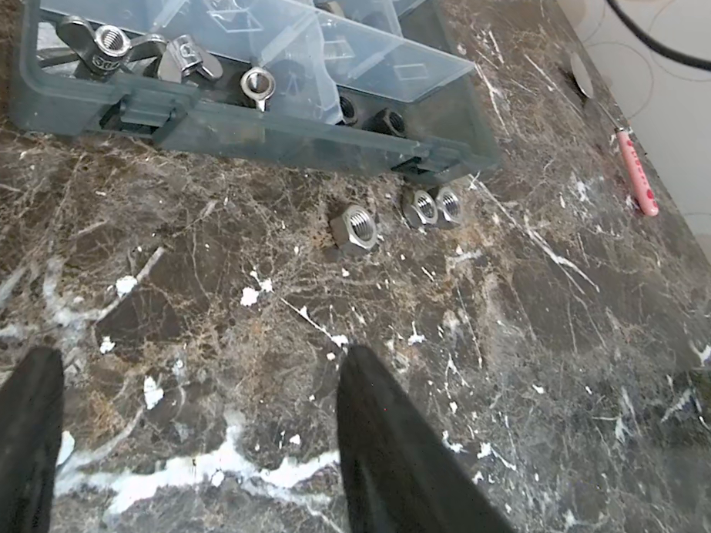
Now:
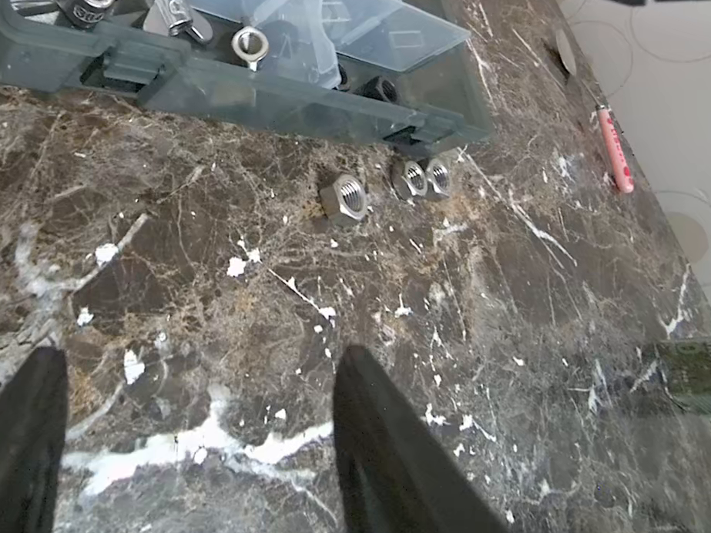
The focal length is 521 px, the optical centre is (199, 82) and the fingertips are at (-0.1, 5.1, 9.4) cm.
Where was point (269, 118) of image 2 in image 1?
[278, 153]
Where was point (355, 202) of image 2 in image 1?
[364, 231]
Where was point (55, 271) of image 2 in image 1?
[79, 302]
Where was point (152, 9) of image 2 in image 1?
[164, 55]
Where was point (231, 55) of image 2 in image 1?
[240, 94]
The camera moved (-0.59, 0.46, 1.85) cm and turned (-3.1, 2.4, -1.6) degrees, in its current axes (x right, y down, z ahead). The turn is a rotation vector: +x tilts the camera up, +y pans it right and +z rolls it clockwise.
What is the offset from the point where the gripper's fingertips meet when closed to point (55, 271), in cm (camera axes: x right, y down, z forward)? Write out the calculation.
Same point in image 1: (79, 302)
Lens distortion: small
Without the rotation = (79, 302) rotated by (3.1, -2.4, 1.6) degrees = (53, 268)
Shift in y = 268 - 271 = -3 px, too small to triangulate
Estimated depth ≈ 19.1 cm
Right of the camera ≈ -5.3 cm
Down from the camera ≈ 6.5 cm
From the fingertips = (right, down, depth) - fingertips = (-5.3, 6.5, 19.1) - (-0.1, 5.1, 9.4) = (-5.2, 1.4, 9.7) cm
Is that point where the fingertips would close? no
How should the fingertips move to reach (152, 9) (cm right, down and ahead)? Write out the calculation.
Same point in image 1: (164, 55)
Lens distortion: small, but non-square pixels can throw off triangulation
Estimated depth ≈ 24.6 cm
Right of the camera ≈ -2.2 cm
Down from the camera ≈ -3.2 cm
From the fingertips = (right, down, depth) - fingertips = (-2.2, -3.2, 24.6) - (-0.1, 5.1, 9.4) = (-2.1, -8.3, 15.2) cm
Is that point where the fingertips would close? no
